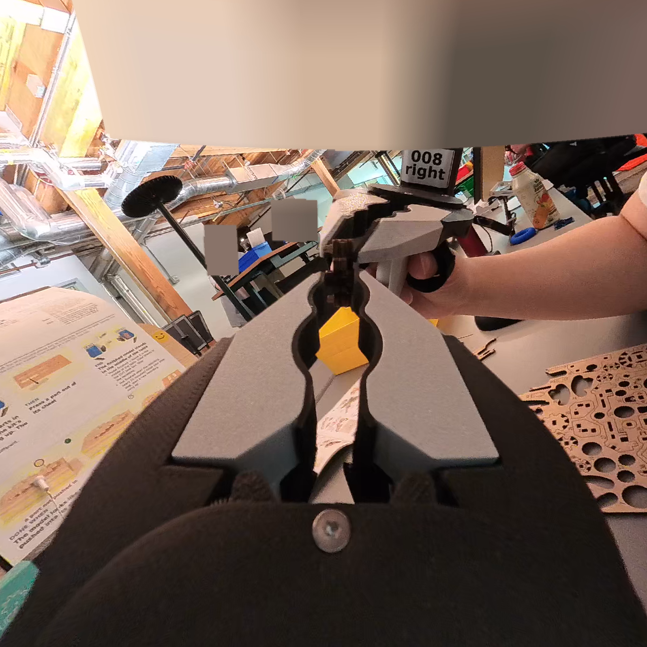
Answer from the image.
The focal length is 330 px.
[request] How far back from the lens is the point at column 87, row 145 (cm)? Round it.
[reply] 284 cm
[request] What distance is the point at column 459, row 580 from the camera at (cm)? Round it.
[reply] 5 cm
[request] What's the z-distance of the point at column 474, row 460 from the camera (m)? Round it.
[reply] 0.06 m
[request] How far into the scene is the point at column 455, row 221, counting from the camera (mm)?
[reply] 178 mm
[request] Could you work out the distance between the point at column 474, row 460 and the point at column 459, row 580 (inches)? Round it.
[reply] 1 in
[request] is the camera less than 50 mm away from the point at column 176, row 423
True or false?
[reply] false
